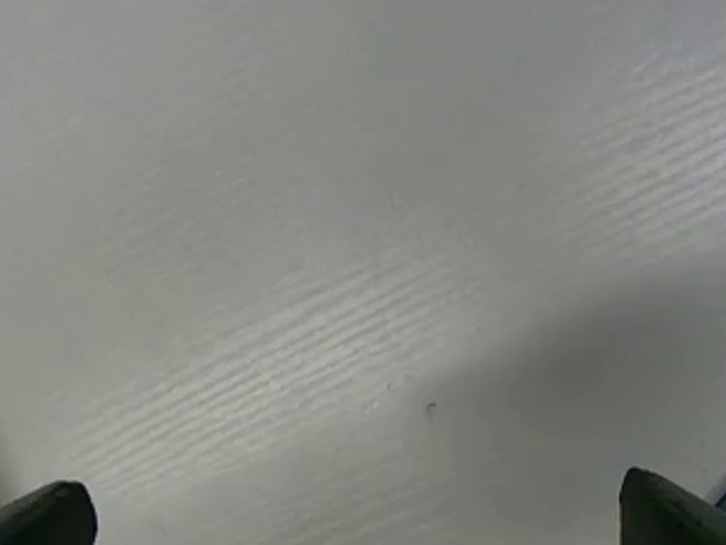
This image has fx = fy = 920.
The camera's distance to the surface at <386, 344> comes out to 244 millimeters.
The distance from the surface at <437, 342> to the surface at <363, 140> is 56 millimeters.
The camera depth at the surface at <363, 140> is 246 millimeters.
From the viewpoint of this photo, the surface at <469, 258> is 237 millimeters away.
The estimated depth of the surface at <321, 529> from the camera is 249 millimeters.
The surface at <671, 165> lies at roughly 223 millimeters from the camera.
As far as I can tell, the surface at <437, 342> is 240 millimeters from the camera.
